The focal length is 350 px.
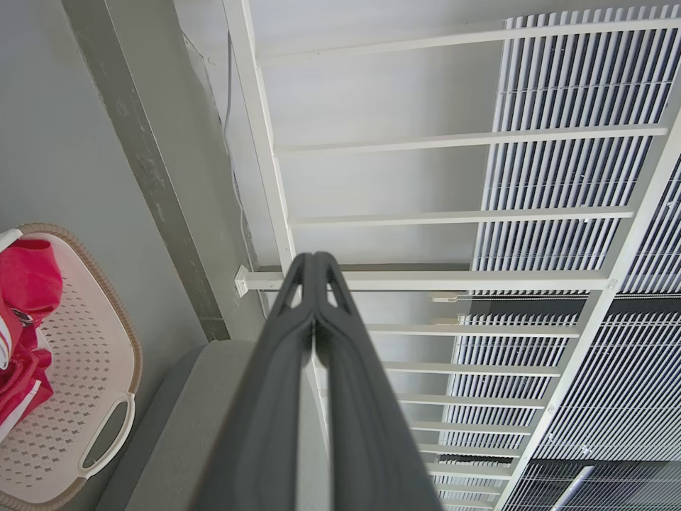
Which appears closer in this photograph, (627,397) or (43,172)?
(43,172)

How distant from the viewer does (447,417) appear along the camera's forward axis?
137.2cm

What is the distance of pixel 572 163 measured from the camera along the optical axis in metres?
0.81

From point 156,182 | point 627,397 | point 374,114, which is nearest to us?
point 156,182

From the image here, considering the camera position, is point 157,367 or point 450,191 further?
point 450,191

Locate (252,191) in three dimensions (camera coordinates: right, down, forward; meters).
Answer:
(-0.277, -0.203, 1.063)

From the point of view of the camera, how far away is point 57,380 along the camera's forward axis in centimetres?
46.3

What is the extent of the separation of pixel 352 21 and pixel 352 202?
0.50m

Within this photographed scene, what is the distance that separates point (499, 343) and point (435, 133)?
2.242 feet

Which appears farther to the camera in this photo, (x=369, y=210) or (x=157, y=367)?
(x=369, y=210)

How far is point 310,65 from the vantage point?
87.5 centimetres

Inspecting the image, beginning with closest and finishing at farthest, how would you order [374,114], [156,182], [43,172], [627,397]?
[43,172]
[156,182]
[374,114]
[627,397]

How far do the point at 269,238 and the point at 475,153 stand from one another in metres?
0.67

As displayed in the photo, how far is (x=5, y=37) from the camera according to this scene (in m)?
0.39

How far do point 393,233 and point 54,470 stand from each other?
1019mm

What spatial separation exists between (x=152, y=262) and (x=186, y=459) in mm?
393

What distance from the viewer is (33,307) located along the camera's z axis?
35.3 centimetres

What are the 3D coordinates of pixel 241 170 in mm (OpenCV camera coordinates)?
(-299, -259, 1021)

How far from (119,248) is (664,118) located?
1.10m

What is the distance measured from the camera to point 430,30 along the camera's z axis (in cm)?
80.6

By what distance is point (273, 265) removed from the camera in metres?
1.21

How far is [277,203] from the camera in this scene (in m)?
0.84

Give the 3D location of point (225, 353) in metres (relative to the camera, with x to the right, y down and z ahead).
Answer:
(-0.246, 0.211, 0.727)
